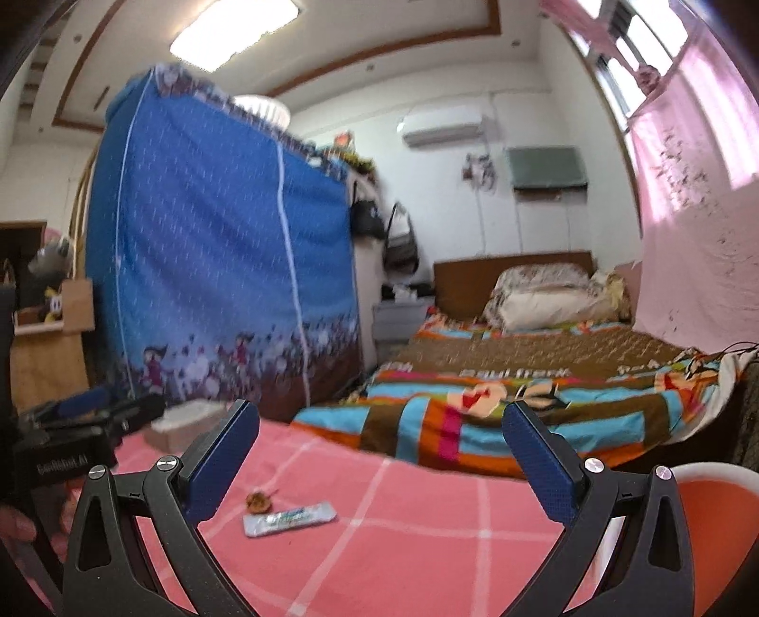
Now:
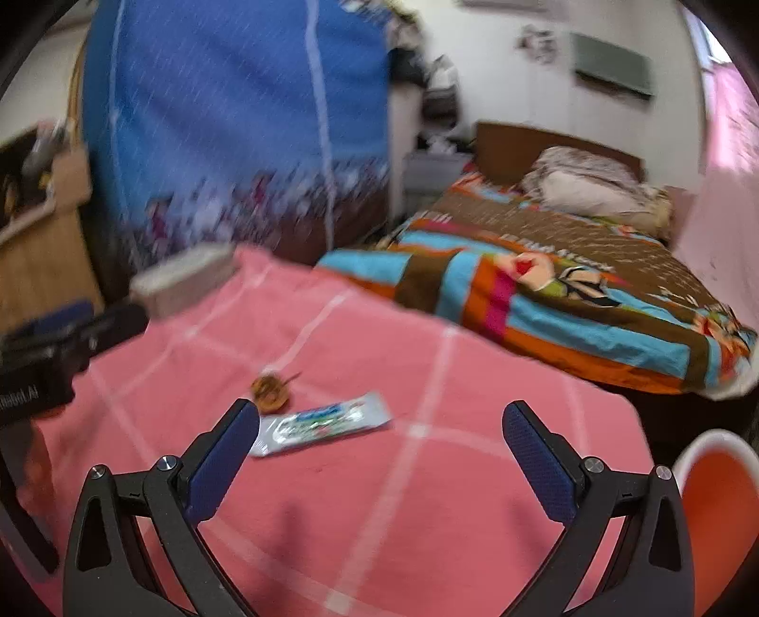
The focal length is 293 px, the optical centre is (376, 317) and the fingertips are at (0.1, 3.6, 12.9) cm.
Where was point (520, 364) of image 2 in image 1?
[439, 477]
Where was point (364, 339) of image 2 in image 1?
[322, 471]
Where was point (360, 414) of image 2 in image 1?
[317, 513]
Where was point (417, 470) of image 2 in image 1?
[352, 542]
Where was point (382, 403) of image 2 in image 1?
[331, 507]
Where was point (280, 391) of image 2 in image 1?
[265, 501]
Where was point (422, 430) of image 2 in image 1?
[357, 521]
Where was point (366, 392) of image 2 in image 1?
[321, 501]
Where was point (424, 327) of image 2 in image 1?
[367, 460]
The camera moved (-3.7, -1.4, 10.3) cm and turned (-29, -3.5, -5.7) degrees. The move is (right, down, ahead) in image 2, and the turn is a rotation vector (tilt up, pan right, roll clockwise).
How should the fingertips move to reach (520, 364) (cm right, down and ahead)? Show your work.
In image 1: (439, 477)
Lens distortion: too large to triangulate
Depth ≈ 20.0 cm
Right of the camera ≈ 10.9 cm
Down from the camera ≈ 3.6 cm
Offset = (right, down, depth) - fingertips = (10.9, 3.6, 20.0) - (0.1, 3.6, 12.9) = (10.8, 0.0, 7.1) cm
If I closed now, would that point be between the fingertips? no
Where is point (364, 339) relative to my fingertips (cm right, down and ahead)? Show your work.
In image 1: (322, 471)
Lens distortion: too large to triangulate
Depth ≈ 22.2 cm
Right of the camera = (x - centre x) * depth / focal length = (364 - 376) * 22.2 / 293 = -0.9 cm
Down from the camera = (y - centre y) * depth / focal length = (339 - 317) * 22.2 / 293 = 1.7 cm
Offset = (right, down, depth) - fingertips = (-0.9, 1.7, 22.2) - (0.1, 3.6, 12.9) = (-1.0, -1.9, 9.3) cm
If I closed now, would that point be between the fingertips? no
